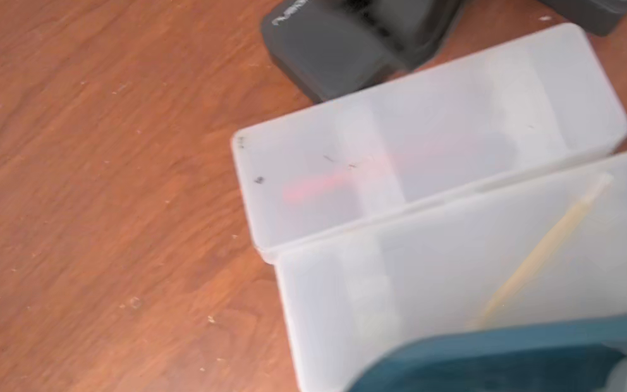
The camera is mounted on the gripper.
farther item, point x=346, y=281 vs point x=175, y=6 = point x=175, y=6
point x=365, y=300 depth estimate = 20.2 cm
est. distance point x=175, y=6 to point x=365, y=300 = 23.5 cm
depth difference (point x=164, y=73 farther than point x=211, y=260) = 5.3 cm
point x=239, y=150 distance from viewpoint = 23.6 cm
